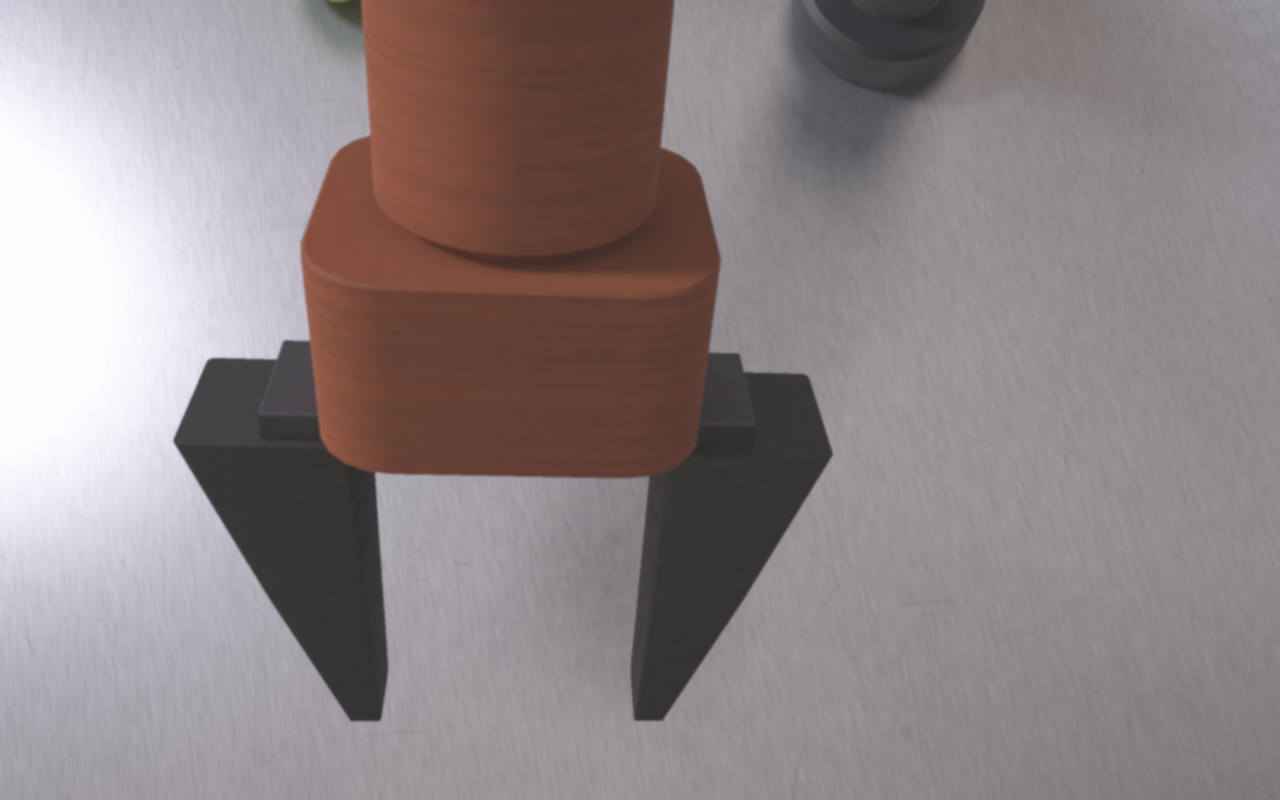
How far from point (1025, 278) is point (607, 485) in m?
0.245

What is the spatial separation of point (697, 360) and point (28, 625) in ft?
1.661

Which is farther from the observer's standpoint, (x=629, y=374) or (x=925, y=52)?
(x=925, y=52)

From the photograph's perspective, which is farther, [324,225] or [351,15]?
[351,15]

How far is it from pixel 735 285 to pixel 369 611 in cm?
39.9

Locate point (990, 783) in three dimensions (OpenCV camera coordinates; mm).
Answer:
(167, 183, 543)

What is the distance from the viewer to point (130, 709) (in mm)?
553

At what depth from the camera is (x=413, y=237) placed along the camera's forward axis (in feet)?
0.578

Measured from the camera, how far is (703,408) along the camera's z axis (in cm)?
20.7

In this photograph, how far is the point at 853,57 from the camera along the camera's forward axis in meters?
0.601

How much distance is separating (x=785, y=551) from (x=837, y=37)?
0.881 ft

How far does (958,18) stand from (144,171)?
1.450 ft

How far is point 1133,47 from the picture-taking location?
24.81 inches

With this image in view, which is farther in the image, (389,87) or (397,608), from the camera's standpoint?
(397,608)

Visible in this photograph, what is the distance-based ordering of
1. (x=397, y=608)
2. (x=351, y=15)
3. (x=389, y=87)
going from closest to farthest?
1. (x=389, y=87)
2. (x=397, y=608)
3. (x=351, y=15)

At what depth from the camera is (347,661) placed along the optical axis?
0.238 metres

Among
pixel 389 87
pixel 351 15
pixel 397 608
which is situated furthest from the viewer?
pixel 351 15

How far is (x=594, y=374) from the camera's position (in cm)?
17.5

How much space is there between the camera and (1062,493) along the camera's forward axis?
0.574 meters

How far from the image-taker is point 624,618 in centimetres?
56.1

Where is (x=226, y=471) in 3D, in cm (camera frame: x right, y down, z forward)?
(-7.3, 1.3, 20.1)

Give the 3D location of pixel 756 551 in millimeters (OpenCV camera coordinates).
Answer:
(23, 30, 223)

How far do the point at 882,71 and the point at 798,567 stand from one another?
265 mm
